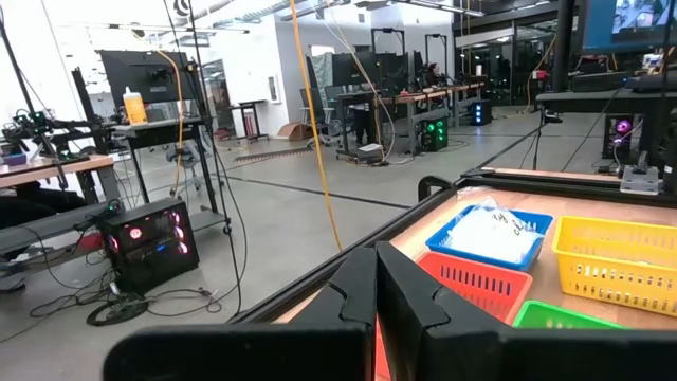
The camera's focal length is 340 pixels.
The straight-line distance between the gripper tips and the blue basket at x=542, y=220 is 42 cm.
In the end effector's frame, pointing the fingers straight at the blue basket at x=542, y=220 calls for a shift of 25 cm to the right and 13 cm down.
